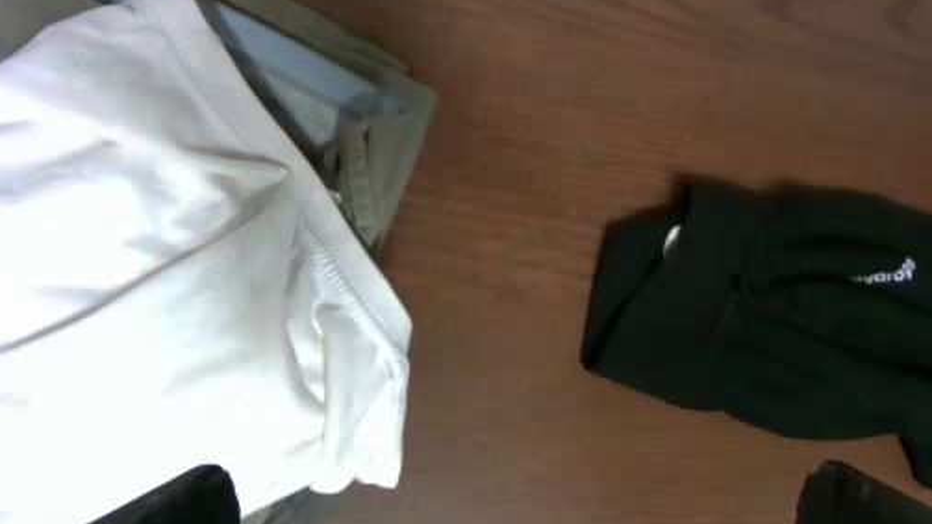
Which is it in the photo: is the white garment at (169, 321) to the left or to the right of the black garment at (766, 326)?
left
Is the white garment at (169, 321) farther from the camera or closer to it than the black garment at (766, 326)?
closer
